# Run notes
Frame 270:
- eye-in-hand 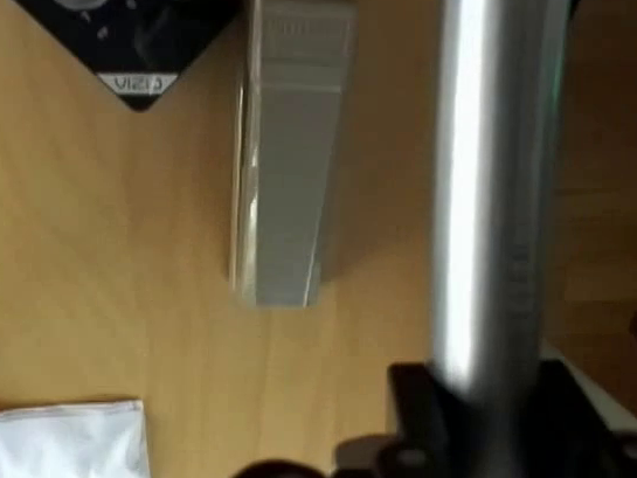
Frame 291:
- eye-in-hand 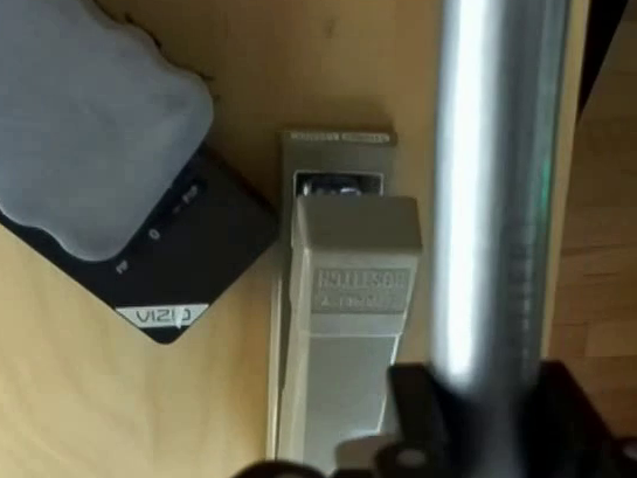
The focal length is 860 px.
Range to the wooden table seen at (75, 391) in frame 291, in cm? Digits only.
29
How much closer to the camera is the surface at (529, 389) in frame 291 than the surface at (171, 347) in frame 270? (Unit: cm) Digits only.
22
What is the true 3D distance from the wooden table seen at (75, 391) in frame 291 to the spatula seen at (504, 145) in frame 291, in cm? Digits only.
20
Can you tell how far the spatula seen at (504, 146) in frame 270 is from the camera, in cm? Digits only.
14
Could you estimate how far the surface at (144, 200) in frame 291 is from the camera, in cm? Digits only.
22
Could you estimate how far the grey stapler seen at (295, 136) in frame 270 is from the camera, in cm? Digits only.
29
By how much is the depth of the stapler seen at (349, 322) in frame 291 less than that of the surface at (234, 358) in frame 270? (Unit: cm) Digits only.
14
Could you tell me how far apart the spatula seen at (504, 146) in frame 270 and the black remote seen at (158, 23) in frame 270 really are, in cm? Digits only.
19
